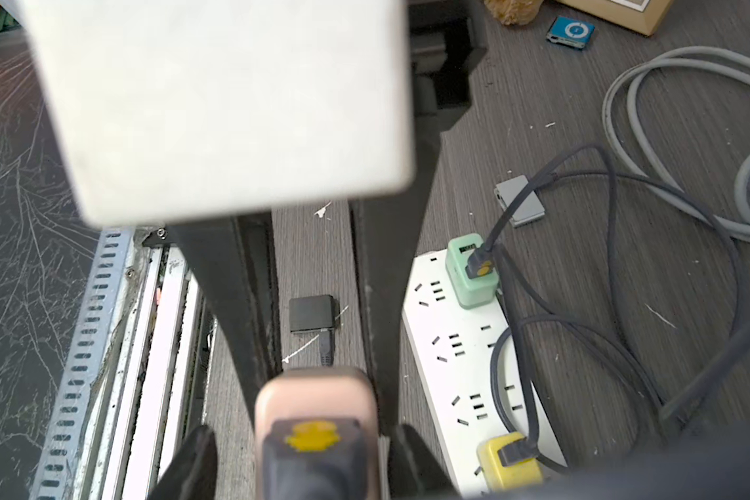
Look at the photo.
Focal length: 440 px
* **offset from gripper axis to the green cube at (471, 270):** 4.4 inches right, 3.7 inches down
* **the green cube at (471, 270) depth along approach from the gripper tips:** 7.5 inches
